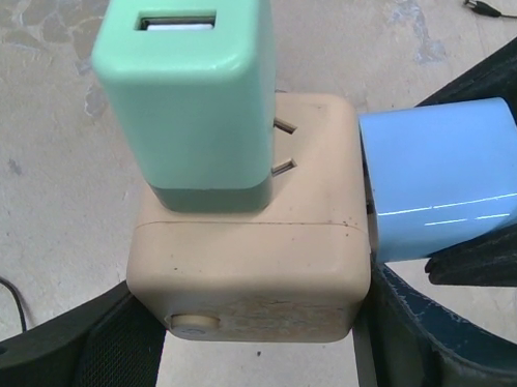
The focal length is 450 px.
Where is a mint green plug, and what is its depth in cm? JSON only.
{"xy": [184, 43], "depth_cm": 6.7}
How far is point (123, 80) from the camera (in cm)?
6.7
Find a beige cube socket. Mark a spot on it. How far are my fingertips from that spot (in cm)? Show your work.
Where the fingertips would meet: at (266, 261), depth ≈ 14.8 cm
Beige cube socket: at (242, 276), depth ≈ 9.4 cm
Forward = object depth − fingertip depth = 9.4 − 14.8 = -5.4 cm
Right of the fingertips ≈ -0.2 cm
Down from the fingertips ≈ -0.5 cm
Straight-line distance = √(forward² + right² + down²) = √((-5.4)² + (-0.2)² + (-0.5)²) = 5.4 cm
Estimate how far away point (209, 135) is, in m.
0.078
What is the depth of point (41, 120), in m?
0.266
